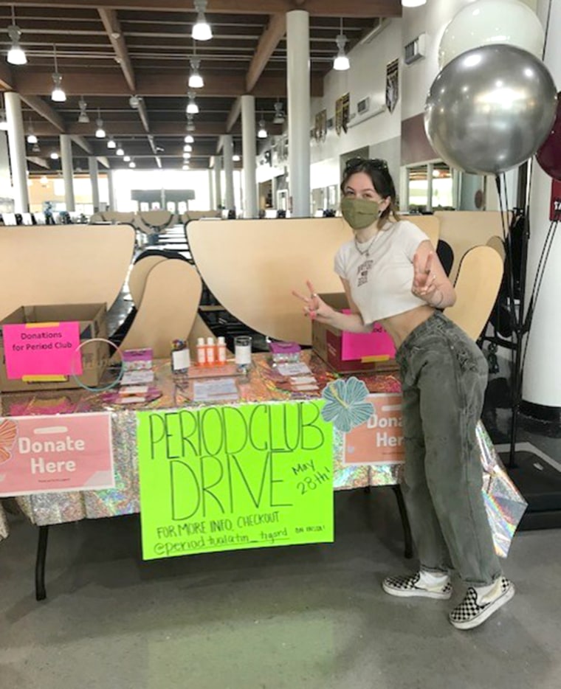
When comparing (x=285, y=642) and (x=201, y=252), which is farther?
(x=201, y=252)

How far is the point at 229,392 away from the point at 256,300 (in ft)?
3.08

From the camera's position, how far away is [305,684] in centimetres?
167

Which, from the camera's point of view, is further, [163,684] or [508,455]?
[508,455]

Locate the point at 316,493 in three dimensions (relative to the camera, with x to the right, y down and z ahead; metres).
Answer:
(0.11, 0.48, 2.00)

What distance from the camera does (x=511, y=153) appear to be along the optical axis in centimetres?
202

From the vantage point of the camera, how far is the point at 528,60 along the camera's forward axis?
1985mm

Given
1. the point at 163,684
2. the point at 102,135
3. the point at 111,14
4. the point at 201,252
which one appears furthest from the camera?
the point at 102,135

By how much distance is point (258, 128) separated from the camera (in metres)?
18.3

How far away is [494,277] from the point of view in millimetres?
2564

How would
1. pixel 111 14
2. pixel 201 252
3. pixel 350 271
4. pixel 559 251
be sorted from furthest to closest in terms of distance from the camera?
pixel 111 14 > pixel 559 251 > pixel 201 252 > pixel 350 271

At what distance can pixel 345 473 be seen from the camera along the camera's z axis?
2047 millimetres

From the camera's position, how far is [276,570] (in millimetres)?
2195

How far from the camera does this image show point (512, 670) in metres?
1.71

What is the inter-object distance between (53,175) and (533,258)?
35756 millimetres

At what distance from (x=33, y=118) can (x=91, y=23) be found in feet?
33.0

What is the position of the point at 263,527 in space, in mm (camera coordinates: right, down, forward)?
(-53, 585, 1987)

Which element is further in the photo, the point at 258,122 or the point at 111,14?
the point at 258,122

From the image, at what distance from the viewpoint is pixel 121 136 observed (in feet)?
71.6

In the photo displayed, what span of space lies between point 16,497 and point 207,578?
694 millimetres

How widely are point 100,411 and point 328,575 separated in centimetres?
97

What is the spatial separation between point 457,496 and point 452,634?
42cm

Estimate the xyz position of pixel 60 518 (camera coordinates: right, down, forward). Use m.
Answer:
(-0.68, 0.54, 1.92)
